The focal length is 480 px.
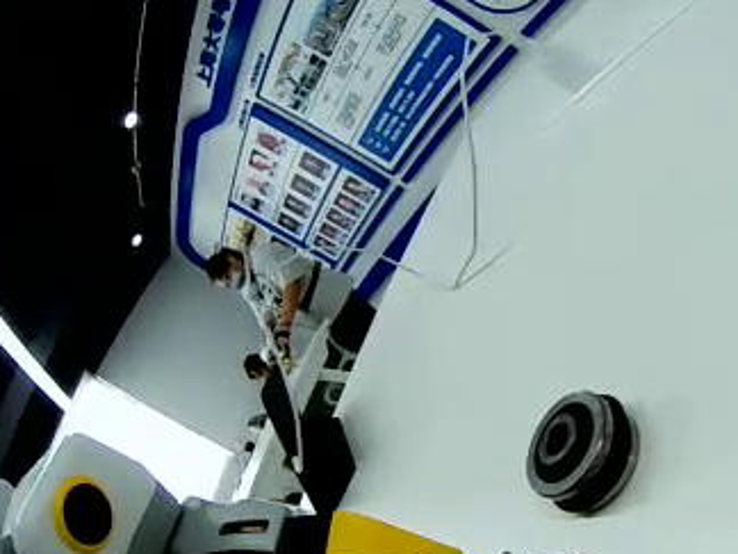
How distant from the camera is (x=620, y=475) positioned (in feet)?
0.434

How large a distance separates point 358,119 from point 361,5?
0.731 meters

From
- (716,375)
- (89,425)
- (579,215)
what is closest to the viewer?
(716,375)

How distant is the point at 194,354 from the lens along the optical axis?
454.7cm

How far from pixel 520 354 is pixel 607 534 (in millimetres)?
141

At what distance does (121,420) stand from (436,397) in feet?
15.584

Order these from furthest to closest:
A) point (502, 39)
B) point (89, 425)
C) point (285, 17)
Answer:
1. point (89, 425)
2. point (285, 17)
3. point (502, 39)

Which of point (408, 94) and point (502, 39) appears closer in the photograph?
point (502, 39)

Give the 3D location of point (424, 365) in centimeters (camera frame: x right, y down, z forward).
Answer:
(4.9, 7.9, 42.3)

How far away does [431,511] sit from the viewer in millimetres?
257

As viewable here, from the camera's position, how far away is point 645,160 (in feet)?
0.811

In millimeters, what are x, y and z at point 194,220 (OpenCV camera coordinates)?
(-1617, -559, 4224)

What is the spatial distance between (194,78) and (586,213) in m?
3.309

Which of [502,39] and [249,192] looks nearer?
[502,39]

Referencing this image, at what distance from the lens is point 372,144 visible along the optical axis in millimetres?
2877

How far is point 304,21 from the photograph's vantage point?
2379 mm

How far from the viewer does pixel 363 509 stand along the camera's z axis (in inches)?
14.76

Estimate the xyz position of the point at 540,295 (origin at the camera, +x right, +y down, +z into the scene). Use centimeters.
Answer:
(10.4, 1.0, 28.0)

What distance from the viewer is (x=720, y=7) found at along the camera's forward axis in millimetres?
260

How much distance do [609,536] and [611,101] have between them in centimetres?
35.9

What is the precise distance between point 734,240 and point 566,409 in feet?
0.309

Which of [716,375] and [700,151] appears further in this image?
[700,151]

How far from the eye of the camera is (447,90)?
7.897ft
